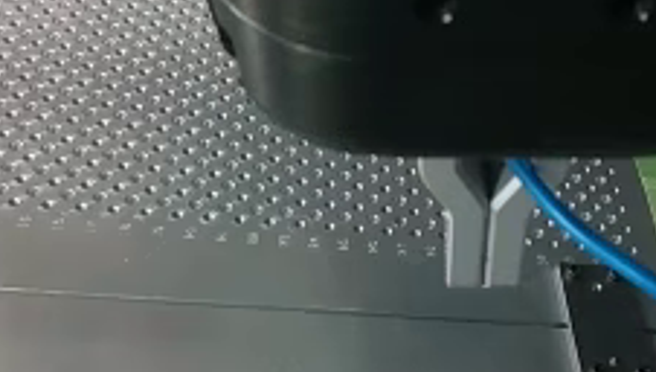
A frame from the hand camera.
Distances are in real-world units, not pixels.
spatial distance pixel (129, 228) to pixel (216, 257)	2.3 inches
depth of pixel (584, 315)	22.4 inches
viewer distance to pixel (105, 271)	21.9 inches
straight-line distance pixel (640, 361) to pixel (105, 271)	13.4 inches
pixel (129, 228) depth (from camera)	22.9 inches
